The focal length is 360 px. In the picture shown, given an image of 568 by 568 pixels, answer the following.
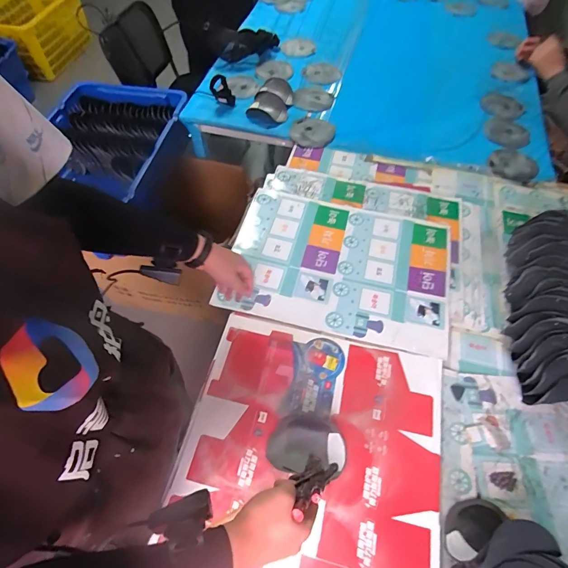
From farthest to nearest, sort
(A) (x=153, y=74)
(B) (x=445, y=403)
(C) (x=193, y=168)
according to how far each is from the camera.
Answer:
(A) (x=153, y=74)
(C) (x=193, y=168)
(B) (x=445, y=403)

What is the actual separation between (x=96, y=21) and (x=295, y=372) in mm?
2026

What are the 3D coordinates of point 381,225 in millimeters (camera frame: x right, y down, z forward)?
(267, -159, 976)

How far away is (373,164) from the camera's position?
1123 mm

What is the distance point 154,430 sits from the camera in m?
0.474

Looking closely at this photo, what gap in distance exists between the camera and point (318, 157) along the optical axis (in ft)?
3.833

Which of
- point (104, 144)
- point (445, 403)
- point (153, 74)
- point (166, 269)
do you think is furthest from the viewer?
point (153, 74)

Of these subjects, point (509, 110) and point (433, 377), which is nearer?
point (433, 377)

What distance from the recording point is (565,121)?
4.275 feet

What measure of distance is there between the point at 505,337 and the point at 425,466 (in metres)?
0.356

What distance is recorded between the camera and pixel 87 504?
0.402 metres

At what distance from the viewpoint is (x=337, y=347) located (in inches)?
30.77

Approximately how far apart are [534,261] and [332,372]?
539 mm

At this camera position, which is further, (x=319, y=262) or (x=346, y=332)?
(x=319, y=262)

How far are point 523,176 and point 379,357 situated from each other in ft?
2.615

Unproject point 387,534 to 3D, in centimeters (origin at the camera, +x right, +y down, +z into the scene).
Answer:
(17.6, 42.6, 60.6)

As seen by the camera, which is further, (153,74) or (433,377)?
(153,74)

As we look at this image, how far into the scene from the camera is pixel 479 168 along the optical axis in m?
1.111

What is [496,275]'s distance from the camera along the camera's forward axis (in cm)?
90.9

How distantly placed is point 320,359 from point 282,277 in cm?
22.2

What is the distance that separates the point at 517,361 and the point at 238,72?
4.631ft

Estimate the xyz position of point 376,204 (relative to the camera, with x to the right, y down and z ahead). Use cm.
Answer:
(26.6, -22.9, 102.2)

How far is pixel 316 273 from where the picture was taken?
881 mm
